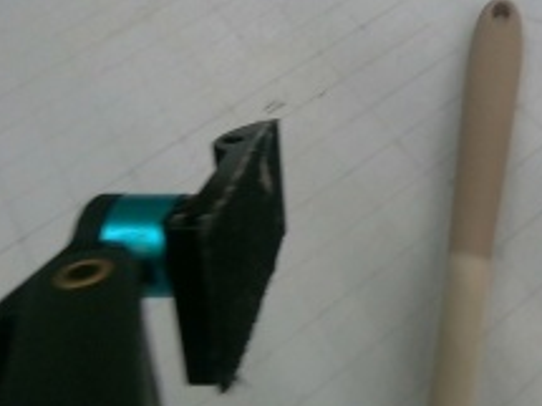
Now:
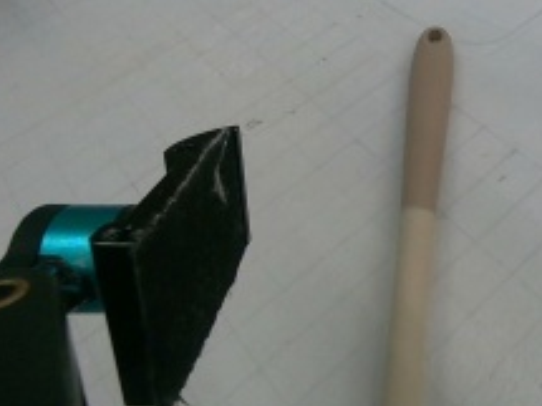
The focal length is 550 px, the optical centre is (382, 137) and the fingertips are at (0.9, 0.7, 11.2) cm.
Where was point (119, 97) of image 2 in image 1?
[120, 55]
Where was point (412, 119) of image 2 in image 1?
[467, 123]
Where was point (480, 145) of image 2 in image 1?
out of view
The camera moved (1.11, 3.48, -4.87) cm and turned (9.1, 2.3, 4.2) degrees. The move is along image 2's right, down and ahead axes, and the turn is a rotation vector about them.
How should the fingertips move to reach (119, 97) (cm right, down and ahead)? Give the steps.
In image 1: (120, 55)
Lens distortion: small
With the camera's turn undone = (120, 55) rotated by (-9.1, -2.3, -4.2) degrees = (92, 163)
Disparity in y = 163 - 97 = 66 px
Pixels from centre = 163 - 137 = 26 px
Depth = (focal length * move down - pixels from centre * move ahead) / disparity = (550 * 3.48 - 26 * (-4.87)) / 66 = (1914 - (-126.62)) / 66 = 2040.62 / 66 = 30.9 cm
Right of the camera = (x - centre x) * depth / focal length = (119 - 382) * 30.9 / 550 = -14.8 cm
Down from the camera = (y - centre y) * depth / focal length = (97 - 137) * 30.9 / 550 = -2.2 cm
Offset = (right, down, depth) - fingertips = (-14.8, -2.2, 30.9) - (0.9, 0.7, 11.2) = (-15.7, -2.9, 19.7) cm
Between the fingers? no
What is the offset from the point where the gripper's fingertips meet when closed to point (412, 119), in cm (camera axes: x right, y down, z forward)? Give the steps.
In image 1: (467, 123)
Lens distortion: small
With the camera's turn undone = (467, 123) rotated by (-9.1, -2.3, -4.2) degrees = (447, 205)
Disparity in y = 205 - 119 = 86 px
Pixels from centre = 205 - 137 = 68 px
Depth = (focal length * move down - pixels from centre * move ahead) / disparity = (550 * 3.48 - 68 * (-4.87)) / 86 = (1914 - (-331.16)) / 86 = 2245.16 / 86 = 26.1 cm
Right of the camera = (x - centre x) * depth / focal length = (412 - 382) * 26.1 / 550 = 1.4 cm
Down from the camera = (y - centre y) * depth / focal length = (119 - 137) * 26.1 / 550 = -0.9 cm
Offset = (right, down, depth) - fingertips = (1.4, -0.9, 26.1) - (0.9, 0.7, 11.2) = (0.5, -1.6, 14.9) cm
Between the fingers? no
